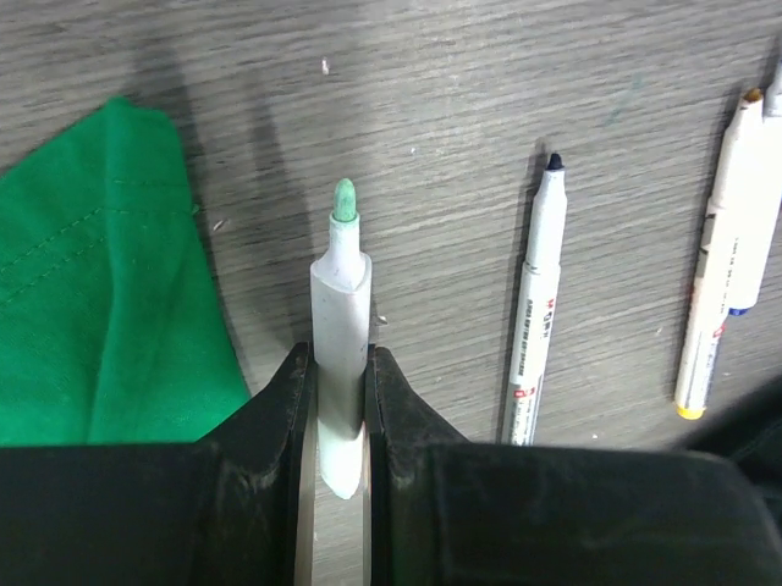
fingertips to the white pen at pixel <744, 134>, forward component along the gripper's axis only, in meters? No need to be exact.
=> 0.03 meters from the fingertips.
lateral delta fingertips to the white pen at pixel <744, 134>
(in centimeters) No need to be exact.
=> Best guess: 10 centimeters right.
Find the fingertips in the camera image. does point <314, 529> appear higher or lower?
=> Point <314, 529> is lower in the camera image.
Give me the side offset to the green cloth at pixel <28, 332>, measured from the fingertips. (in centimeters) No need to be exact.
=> Should be 7 centimeters left.
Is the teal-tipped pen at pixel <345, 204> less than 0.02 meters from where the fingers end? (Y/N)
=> N.
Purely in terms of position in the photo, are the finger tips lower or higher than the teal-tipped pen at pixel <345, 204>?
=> The finger tips are lower in the photo.
